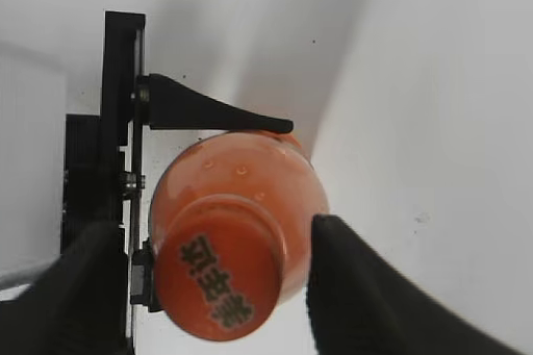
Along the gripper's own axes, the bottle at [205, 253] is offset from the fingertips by 0.2cm to the left, 0.4cm up and 0.3cm back.
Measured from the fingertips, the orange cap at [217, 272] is 0.6cm away.
